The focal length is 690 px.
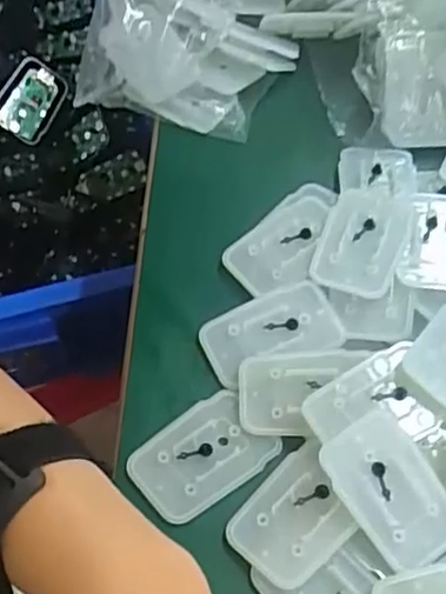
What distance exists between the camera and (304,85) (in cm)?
47.3

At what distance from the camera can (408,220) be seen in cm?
38.9

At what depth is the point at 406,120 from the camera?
1.440ft

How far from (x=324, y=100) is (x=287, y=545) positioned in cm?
28.7

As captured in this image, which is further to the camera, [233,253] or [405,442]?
[233,253]

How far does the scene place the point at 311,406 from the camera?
1.077ft

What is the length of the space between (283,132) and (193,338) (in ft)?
0.512

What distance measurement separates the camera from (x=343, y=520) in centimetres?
29.8

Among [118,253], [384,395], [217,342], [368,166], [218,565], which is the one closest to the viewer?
[218,565]

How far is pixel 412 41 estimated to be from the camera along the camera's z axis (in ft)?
1.421

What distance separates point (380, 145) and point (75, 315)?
0.816 feet

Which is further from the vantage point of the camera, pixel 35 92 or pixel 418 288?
pixel 35 92

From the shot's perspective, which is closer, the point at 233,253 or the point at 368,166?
the point at 233,253

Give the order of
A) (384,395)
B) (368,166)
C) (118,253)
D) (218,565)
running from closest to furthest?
1. (218,565)
2. (384,395)
3. (368,166)
4. (118,253)

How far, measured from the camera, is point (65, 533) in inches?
9.39

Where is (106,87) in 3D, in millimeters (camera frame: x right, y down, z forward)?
(-73, -126, 450)

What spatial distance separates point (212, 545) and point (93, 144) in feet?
1.307

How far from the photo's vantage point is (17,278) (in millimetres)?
587

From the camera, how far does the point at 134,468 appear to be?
31.9 cm

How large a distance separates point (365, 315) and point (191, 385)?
9.6 cm

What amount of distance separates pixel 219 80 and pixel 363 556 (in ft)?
0.993

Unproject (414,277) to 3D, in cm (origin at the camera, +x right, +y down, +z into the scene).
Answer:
(9.9, -0.9, 37.2)

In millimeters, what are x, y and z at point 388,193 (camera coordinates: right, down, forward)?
(92, -56, 408)
